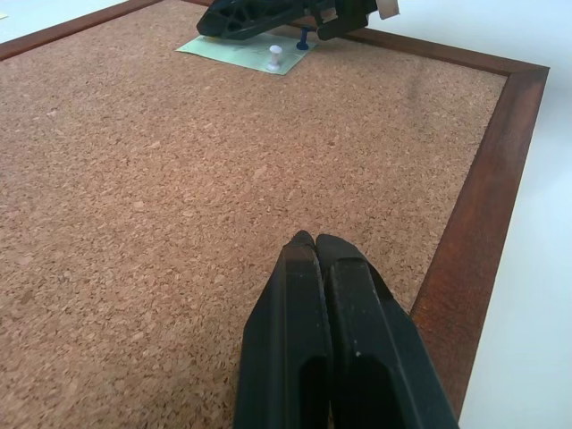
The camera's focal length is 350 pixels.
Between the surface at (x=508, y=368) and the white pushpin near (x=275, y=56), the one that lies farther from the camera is the white pushpin near (x=275, y=56).
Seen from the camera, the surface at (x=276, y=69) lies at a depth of 0.197 m.
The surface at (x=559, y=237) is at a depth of 0.126 m.
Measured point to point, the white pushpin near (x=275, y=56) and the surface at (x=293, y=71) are 0.013 m apart.
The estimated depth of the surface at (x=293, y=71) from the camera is 0.195 m.
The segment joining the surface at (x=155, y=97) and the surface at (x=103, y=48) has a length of 0.078 m.
